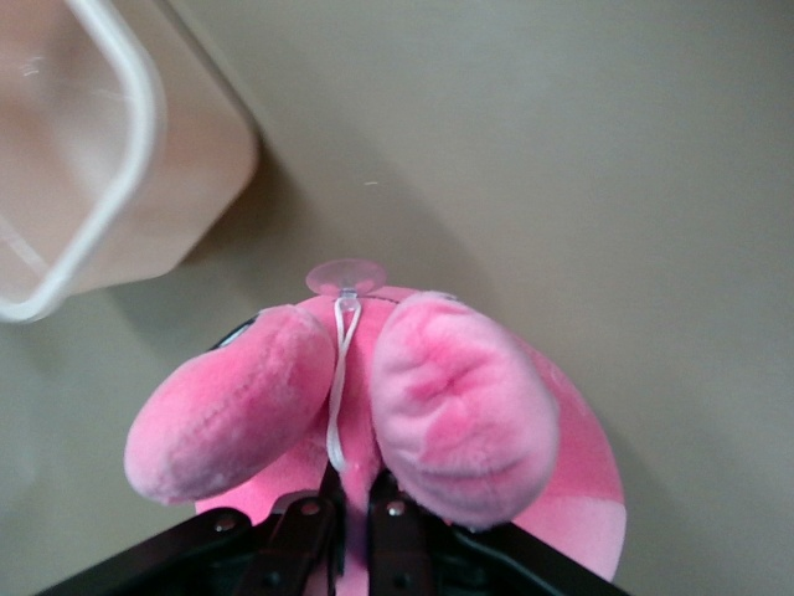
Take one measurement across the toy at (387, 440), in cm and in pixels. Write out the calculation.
Real span ~ 12.6 cm
Edges: (210, 351), (618, 557)
Apparent span = sqrt((618 - 210)**2 + (557 - 351)**2) = 457 px
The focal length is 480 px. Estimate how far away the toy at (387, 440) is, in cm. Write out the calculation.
Distance from the camera = focal length * real span / apparent span = 480 * 12.6 / 457 = 13.2 cm
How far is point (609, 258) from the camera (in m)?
0.33
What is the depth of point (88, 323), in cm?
52.8
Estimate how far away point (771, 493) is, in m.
0.31
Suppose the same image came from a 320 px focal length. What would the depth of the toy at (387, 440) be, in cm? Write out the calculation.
Distance from the camera = focal length * real span / apparent span = 320 * 12.6 / 457 = 8.8 cm
